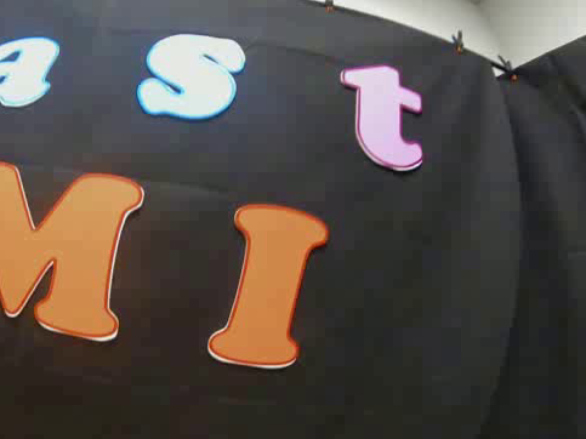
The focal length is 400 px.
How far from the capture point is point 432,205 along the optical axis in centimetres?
72.5

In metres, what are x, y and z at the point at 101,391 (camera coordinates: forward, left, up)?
(0.524, 0.304, -0.317)

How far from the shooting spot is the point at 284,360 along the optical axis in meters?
0.60

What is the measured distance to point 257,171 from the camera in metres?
0.66

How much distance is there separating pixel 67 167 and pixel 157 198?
17.1 centimetres

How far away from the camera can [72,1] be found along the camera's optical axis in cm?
69.1

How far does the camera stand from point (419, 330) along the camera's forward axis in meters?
0.67

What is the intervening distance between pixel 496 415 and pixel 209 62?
0.98m

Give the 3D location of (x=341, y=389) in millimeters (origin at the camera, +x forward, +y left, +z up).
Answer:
(623, -101, -325)

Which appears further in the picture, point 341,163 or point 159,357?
point 341,163

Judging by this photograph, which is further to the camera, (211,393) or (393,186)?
(393,186)

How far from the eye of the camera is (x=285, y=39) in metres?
0.75

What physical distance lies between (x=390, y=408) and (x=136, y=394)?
0.46 meters

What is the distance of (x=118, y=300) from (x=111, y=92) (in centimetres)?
43.2

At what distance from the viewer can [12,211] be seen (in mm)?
531

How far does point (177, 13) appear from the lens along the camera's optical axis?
2.365ft

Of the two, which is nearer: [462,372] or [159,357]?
[159,357]

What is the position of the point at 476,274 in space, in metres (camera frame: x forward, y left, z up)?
(0.715, -0.373, -0.100)

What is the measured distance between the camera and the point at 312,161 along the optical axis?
686mm

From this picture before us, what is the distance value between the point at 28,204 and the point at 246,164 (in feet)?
1.24

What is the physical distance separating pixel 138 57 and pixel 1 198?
404mm
